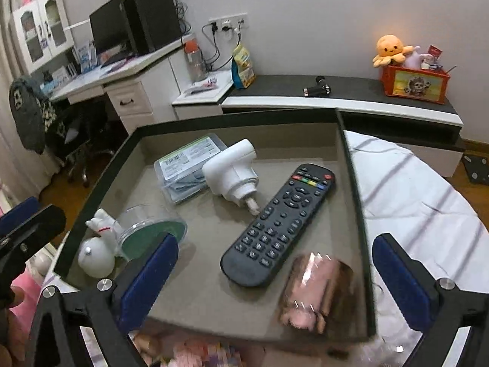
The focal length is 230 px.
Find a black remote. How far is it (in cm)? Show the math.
Location: (282, 224)
Edge pixels: (261, 209), (298, 241)
Size in pixels = √((298 − 261)² + (241 − 209)²) = 49 px
True size ≈ 4.4 cm
Distance from the camera = focal length × true size / size in pixels = 230 × 4.4 / 49 = 20.7 cm
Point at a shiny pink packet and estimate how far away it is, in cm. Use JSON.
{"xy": [316, 292], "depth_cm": 13.2}
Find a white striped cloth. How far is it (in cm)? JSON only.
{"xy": [410, 198], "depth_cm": 21.6}
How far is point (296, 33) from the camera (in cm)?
108.9
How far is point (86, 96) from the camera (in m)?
1.03
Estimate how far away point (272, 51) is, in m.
1.20
